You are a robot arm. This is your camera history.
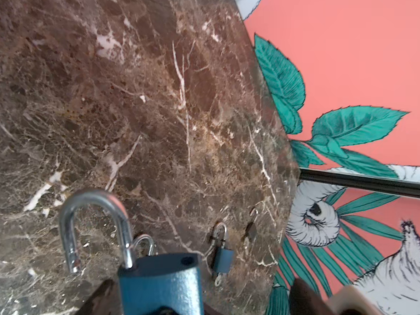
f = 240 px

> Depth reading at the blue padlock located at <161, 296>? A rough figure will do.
Roughly 107 mm
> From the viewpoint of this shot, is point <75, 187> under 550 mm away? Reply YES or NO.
YES
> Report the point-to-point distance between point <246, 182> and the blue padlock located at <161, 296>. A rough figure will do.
Roughly 419 mm
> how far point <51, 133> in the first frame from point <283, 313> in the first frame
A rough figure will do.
Roughly 775 mm
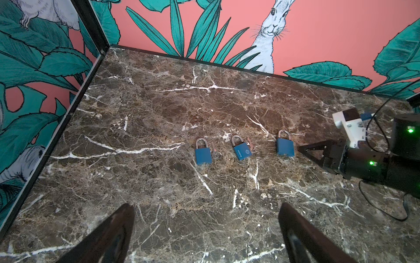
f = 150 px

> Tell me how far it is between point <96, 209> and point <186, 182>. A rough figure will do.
Roughly 183 mm
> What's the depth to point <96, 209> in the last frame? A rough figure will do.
Roughly 297 mm
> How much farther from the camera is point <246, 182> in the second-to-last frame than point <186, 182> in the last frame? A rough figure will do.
174 mm
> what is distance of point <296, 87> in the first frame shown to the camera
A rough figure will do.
Roughly 587 mm
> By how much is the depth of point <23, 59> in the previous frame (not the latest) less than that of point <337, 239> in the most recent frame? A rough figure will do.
145 mm
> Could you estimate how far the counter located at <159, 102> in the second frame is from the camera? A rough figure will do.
Roughly 420 mm
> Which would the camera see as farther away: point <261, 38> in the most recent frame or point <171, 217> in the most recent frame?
Point <261, 38> in the most recent frame
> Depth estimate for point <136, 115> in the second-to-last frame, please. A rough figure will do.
Roughly 276 mm
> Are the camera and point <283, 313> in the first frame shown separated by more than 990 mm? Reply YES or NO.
NO
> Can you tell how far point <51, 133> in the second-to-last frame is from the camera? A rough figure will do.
Roughly 206 mm
